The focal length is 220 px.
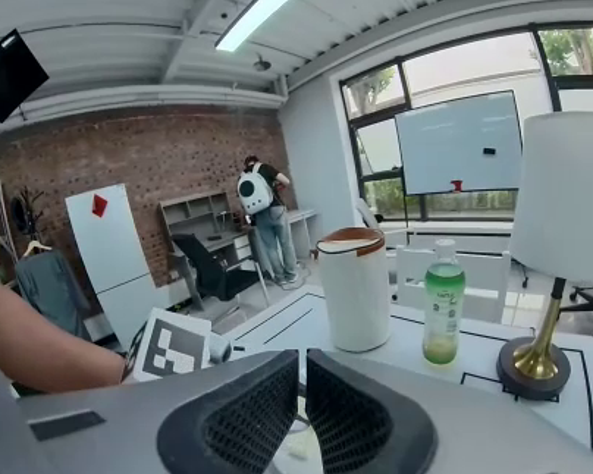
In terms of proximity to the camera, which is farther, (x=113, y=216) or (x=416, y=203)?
(x=416, y=203)

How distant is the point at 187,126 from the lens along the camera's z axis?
258.4cm

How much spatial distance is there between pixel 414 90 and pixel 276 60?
1.886m

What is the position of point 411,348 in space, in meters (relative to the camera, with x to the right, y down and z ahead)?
(0.227, 0.220, 0.380)

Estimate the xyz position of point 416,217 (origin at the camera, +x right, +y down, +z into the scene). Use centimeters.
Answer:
(165.6, -27.0, 284.5)

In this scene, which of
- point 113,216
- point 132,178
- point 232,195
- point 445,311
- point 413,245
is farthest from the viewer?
point 232,195

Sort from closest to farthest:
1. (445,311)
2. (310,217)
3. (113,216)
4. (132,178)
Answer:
(445,311)
(113,216)
(132,178)
(310,217)

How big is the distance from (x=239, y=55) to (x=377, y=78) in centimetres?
184.9

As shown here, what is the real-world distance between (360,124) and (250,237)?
225.3cm

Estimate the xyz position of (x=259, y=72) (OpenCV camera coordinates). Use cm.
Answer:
(-55.7, -242.4, 282.7)

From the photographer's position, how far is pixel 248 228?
9.422 ft

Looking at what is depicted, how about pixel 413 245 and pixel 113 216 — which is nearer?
pixel 113 216

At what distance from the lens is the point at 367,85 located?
8.929ft

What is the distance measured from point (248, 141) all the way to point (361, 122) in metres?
1.724

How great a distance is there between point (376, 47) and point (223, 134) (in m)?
2.356

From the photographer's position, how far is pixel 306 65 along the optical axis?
2.822m

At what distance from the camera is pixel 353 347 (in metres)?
0.407

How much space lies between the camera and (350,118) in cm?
305.0

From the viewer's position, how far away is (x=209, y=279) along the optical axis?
1.726 meters

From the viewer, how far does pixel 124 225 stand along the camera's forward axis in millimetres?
1675

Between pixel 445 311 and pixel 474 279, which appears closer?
pixel 445 311

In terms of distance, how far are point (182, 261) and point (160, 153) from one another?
4.437ft

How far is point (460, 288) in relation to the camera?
0.280 m
